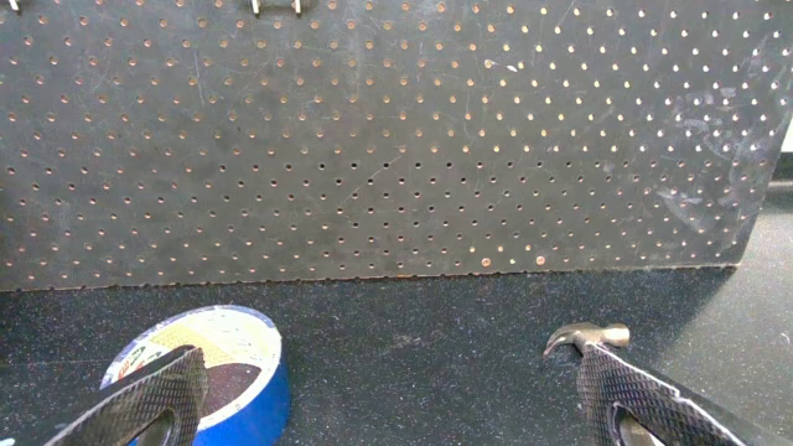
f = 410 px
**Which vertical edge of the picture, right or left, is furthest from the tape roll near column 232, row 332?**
right

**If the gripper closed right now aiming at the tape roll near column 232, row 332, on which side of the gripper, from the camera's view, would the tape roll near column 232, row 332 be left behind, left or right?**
left

